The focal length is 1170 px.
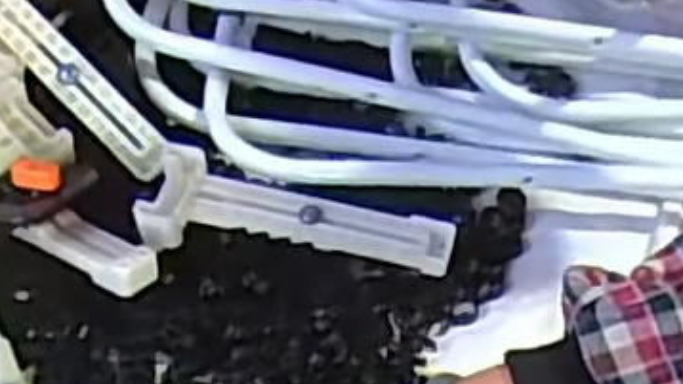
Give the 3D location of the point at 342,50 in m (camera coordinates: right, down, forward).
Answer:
(0.001, -0.110, 0.905)

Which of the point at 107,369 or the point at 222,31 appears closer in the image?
the point at 107,369

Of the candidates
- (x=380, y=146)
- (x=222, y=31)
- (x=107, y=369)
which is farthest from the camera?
(x=222, y=31)

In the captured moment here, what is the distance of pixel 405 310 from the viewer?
742 millimetres

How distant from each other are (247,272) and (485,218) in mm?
171

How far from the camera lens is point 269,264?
74.7 cm

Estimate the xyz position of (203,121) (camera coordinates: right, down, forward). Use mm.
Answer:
(-97, -50, 826)

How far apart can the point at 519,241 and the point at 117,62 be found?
31.2 centimetres

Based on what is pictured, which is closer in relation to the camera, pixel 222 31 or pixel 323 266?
pixel 323 266

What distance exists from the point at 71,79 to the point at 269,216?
173 millimetres

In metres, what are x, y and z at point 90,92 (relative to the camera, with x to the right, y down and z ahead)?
(-0.170, -0.067, 0.800)

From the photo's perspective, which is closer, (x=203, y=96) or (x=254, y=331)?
(x=254, y=331)

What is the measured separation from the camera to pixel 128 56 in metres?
0.843

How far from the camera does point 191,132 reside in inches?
32.89

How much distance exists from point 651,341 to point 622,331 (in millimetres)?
11

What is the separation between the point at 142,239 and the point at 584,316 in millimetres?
373

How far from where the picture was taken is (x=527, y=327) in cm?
74.2

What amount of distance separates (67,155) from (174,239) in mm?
95

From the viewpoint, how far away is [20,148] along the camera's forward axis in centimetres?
76.7

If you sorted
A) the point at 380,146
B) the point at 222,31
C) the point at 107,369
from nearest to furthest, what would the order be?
1. the point at 107,369
2. the point at 380,146
3. the point at 222,31

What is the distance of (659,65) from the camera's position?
84.7 cm

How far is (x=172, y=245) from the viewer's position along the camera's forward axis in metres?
0.755

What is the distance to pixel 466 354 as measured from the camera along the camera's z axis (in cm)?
73.0
